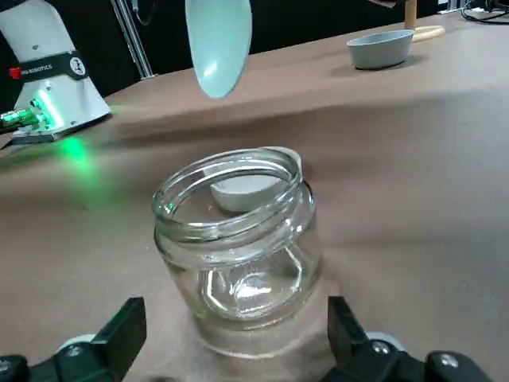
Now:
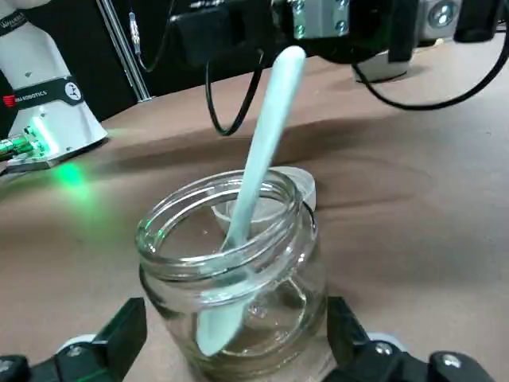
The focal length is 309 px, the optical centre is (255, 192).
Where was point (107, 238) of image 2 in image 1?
[112, 207]
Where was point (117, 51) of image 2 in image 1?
[120, 24]
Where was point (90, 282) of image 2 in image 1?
[97, 244]
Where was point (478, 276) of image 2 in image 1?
[432, 247]
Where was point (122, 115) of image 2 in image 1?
[125, 92]
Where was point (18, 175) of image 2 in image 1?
[23, 147]
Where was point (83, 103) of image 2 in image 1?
[88, 78]
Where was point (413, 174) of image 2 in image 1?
[394, 159]
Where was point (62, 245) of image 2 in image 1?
[70, 212]
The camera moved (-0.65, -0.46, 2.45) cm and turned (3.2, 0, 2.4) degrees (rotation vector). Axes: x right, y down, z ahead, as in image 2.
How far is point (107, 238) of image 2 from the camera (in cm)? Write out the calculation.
In image 1: (112, 207)
Lens distortion: small
With the camera's turn undone = (112, 207) rotated by (-3.2, 0, -2.4) degrees = (112, 230)
Parallax in y = 230 − 238 = -8 px, too small to triangulate
Depth ≈ 29.1 cm
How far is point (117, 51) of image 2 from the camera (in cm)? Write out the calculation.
In image 1: (120, 24)
Lens distortion: small
With the camera's turn undone = (120, 24) rotated by (-3.2, 0, -2.4) degrees = (117, 51)
Parallax in x = 117 − 117 = 0 px, too small to triangulate
Depth ≈ 124.8 cm
